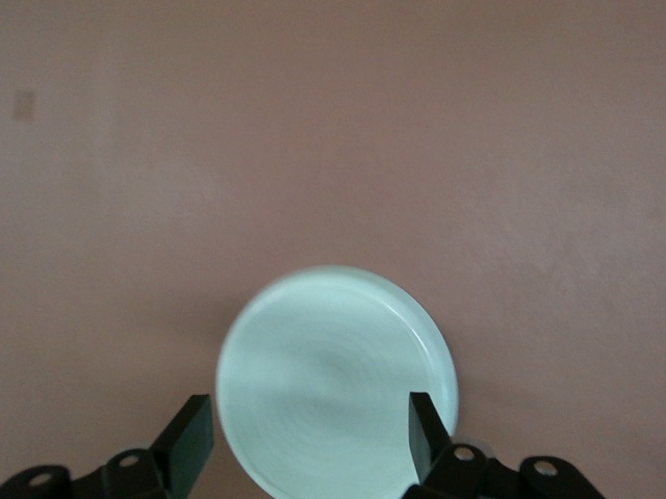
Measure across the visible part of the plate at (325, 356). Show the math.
Physical size ≈ 17.2 cm
Opposite edges: (216, 382), (456, 382)
Size in pixels = 456 - 216 = 240 px
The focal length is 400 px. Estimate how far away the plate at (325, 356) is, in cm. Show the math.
Distance from the camera = focal length × physical size / size in pixels = 400 × 17.2 / 240 = 28.7 cm
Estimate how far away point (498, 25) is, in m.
0.286
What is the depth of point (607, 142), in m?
0.264
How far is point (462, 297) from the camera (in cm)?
27.9
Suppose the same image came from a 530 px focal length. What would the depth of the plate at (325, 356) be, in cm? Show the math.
Distance from the camera = focal length × physical size / size in pixels = 530 × 17.2 / 240 = 38.0 cm
